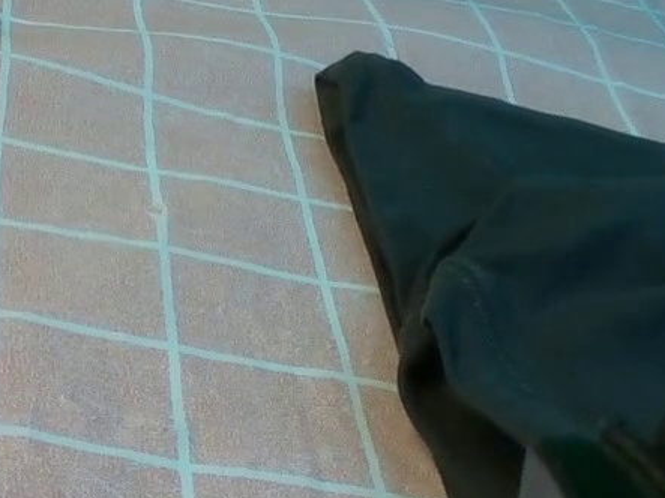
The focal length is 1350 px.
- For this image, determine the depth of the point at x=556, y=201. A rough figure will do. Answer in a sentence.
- Along the camera's viewing axis, the point at x=556, y=201 is 39 centimetres out.
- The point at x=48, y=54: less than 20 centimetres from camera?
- No.
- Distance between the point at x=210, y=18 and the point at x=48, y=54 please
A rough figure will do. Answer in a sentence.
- The direct distance between the point at x=210, y=18 and the point at x=48, y=54 works out to 8 centimetres.
